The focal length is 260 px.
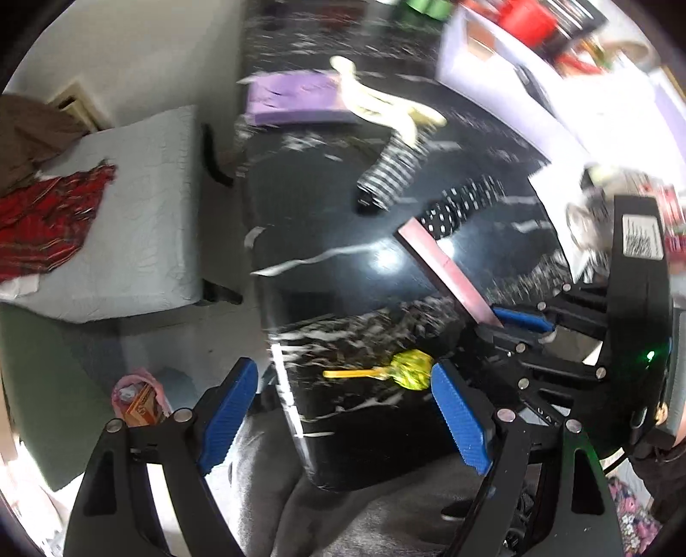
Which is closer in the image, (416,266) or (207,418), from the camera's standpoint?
(207,418)

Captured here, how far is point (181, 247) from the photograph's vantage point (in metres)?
0.418

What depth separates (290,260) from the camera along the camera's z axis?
0.170 meters

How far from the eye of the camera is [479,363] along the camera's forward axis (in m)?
0.191

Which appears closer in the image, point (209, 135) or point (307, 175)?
point (307, 175)

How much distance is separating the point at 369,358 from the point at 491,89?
0.300 meters

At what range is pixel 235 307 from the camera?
0.853m

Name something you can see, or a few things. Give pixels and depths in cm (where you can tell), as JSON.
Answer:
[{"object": "grey bench", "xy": [137, 205], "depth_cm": 39.4}, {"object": "pink stick", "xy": [441, 271], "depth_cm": 17.6}, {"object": "white box", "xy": [506, 86]}]

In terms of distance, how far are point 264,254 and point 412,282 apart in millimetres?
105

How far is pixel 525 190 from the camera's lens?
219 mm

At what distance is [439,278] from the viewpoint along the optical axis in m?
0.189

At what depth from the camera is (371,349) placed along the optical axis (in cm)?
17.5

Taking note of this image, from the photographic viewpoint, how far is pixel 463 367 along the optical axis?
18.8cm

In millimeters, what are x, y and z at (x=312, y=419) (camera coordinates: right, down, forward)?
(-20, 90, 165)

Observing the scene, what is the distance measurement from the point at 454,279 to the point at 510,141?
0.674ft

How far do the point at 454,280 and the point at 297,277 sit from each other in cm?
11.0

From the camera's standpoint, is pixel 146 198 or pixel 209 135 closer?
pixel 146 198

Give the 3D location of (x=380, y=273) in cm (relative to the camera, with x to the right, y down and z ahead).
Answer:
(2.7, -1.1, 18.0)
